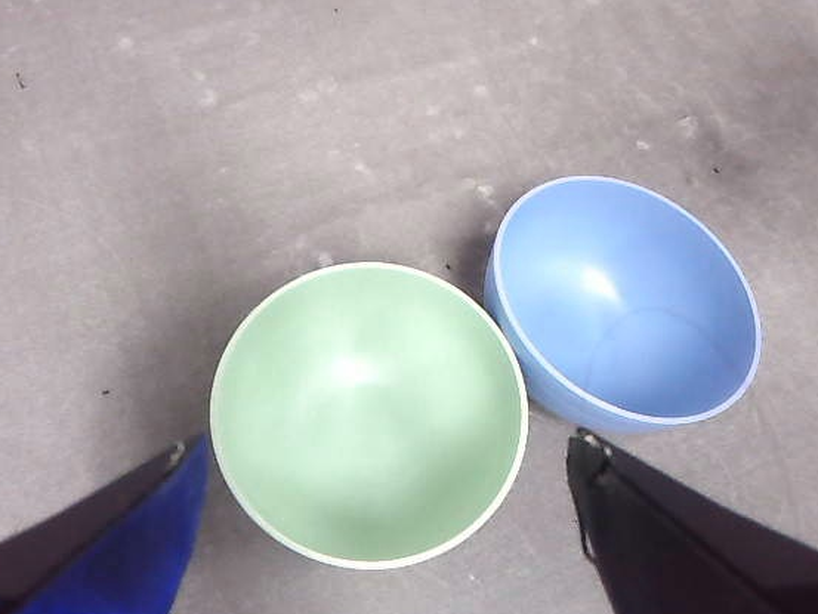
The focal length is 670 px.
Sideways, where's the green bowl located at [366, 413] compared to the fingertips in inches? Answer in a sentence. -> The left-right offset of the green bowl with respect to the end effector is 0.6 inches left.
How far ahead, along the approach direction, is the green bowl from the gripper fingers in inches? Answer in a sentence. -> The forward distance from the fingertips along the gripper's axis to the green bowl is 9.4 inches.
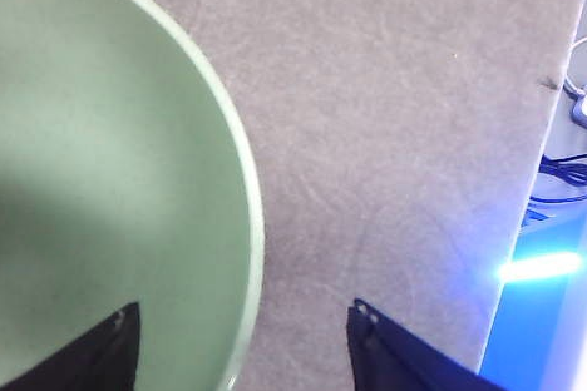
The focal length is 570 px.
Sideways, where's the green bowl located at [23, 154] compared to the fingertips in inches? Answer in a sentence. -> The left-right offset of the green bowl located at [23, 154] with respect to the end effector is 3.4 inches left.
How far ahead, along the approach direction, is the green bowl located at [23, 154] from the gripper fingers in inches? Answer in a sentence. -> The forward distance from the fingertips along the gripper's axis to the green bowl located at [23, 154] is 3.9 inches.
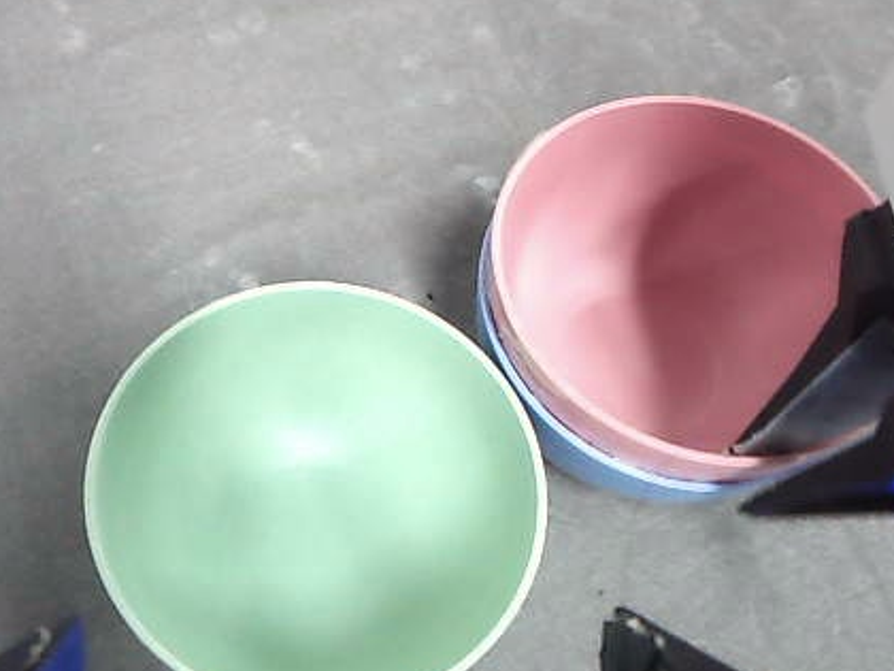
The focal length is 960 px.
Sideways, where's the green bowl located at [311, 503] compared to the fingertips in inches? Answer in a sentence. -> The left-right offset of the green bowl located at [311, 503] with respect to the end effector is 0.6 inches left.
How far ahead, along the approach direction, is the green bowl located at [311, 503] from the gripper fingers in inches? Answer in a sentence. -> The forward distance from the fingertips along the gripper's axis to the green bowl located at [311, 503] is 9.7 inches.
